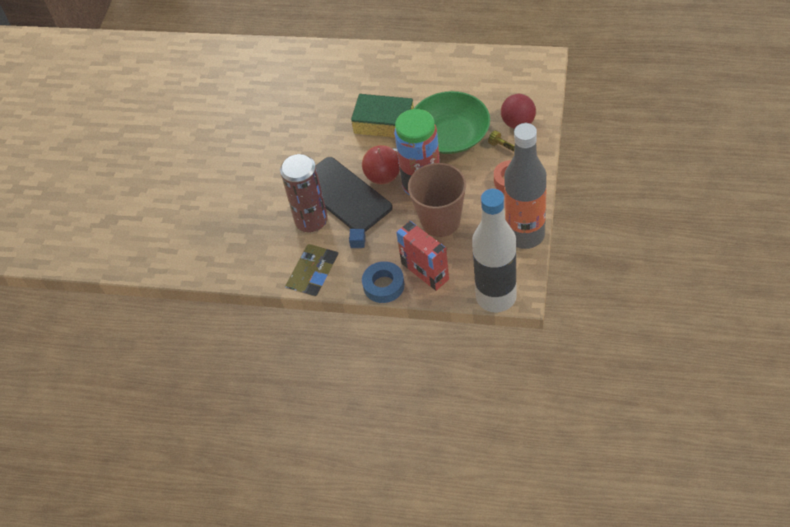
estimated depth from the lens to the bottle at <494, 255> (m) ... 1.49
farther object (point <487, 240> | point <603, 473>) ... point <603, 473>
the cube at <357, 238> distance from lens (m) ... 1.68
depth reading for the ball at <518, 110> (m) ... 1.76
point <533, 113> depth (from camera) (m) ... 1.77
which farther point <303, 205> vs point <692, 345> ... point <692, 345>
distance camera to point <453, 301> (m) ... 1.62
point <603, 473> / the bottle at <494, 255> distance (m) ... 1.10
